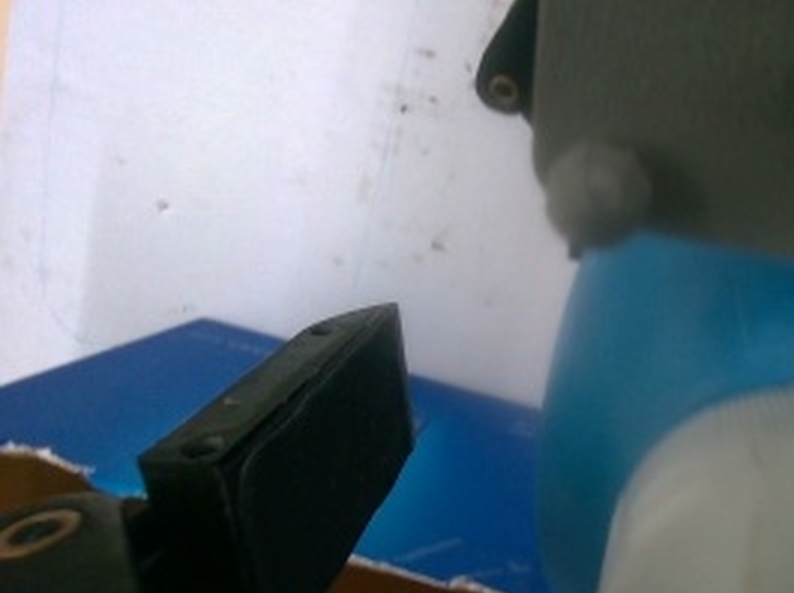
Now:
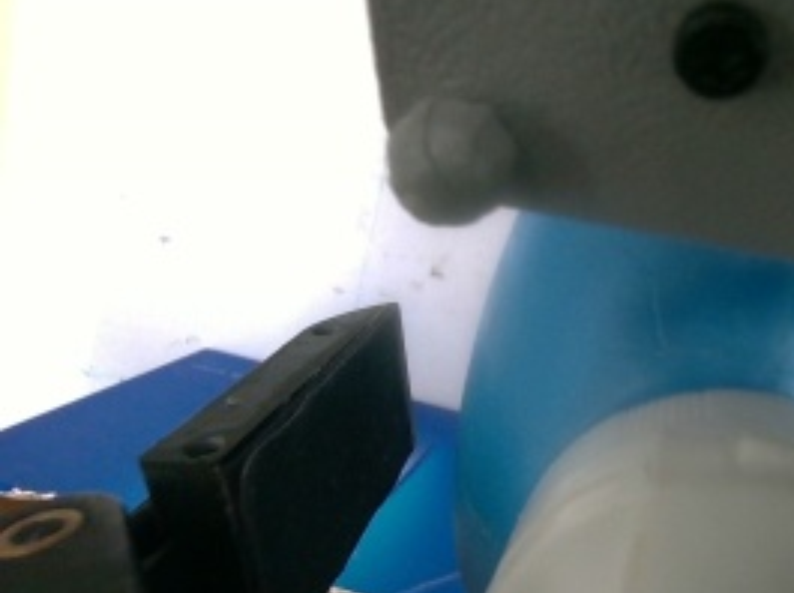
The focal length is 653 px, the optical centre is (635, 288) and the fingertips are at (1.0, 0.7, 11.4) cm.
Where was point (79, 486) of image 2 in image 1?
[74, 448]
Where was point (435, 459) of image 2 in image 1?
[434, 431]
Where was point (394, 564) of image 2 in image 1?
[395, 531]
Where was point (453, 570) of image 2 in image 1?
[454, 536]
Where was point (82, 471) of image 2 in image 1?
[74, 429]
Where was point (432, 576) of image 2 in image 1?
[430, 542]
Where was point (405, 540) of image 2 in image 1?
[406, 508]
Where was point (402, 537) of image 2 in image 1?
[403, 505]
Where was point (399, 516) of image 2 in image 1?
[400, 485]
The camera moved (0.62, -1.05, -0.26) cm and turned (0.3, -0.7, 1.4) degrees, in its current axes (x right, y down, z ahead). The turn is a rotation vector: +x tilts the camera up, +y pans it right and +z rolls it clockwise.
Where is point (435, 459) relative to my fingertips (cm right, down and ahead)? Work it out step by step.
In image 1: (434, 431)
Lens distortion: small
Without the rotation = (434, 431) rotated by (-0.3, 0.7, -1.4) degrees = (446, 439)
Shift in y = 439 − 459 = -20 px
Pixels from centre = 439 − 288 = 151 px
Depth = (focal length × move down − pixels from centre × move ahead) ÷ shift = (653 × (-1.05) − 151 × (-0.26)) ÷ (-20) = (-685.65 − (-39.26)) ÷ (-20) = -646.39 ÷ (-20) = 32.3 cm
Right of the camera = (x − centre x) × depth ÷ focal length = (435 − 635) × 32.3 ÷ 653 = -9.9 cm
Down from the camera = (y − centre y) × depth ÷ focal length = (459 − 288) × 32.3 ÷ 653 = 8.5 cm
From the fingertips = (right, down, depth) − fingertips = (-9.9, 8.5, 32.3) − (1.0, 0.7, 11.4) = (-10.9, 7.8, 20.9) cm
Between the fingers? no
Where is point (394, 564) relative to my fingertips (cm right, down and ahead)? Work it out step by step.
In image 1: (395, 531)
Lens distortion: small
Without the rotation = (395, 531) rotated by (-0.3, 0.7, -1.4) degrees = (410, 540)
Shift in y = 540 − 564 = -24 px
Pixels from centre = 540 − 288 = 252 px
Depth = (focal length × move down − pixels from centre × move ahead) ÷ shift = (653 × (-1.05) − 252 × (-0.26)) ÷ (-24) = (-685.65 − (-65.52)) ÷ (-24) = -620.13 ÷ (-24) = 25.8 cm
Right of the camera = (x − centre x) × depth ÷ focal length = (394 − 635) × 25.8 ÷ 653 = -9.5 cm
Down from the camera = (y − centre y) × depth ÷ focal length = (564 − 288) × 25.8 ÷ 653 = 10.9 cm
From the fingertips = (right, down, depth) − fingertips = (-9.5, 10.9, 25.8) − (1.0, 0.7, 11.4) = (-10.5, 10.2, 14.4) cm
Between the fingers? no
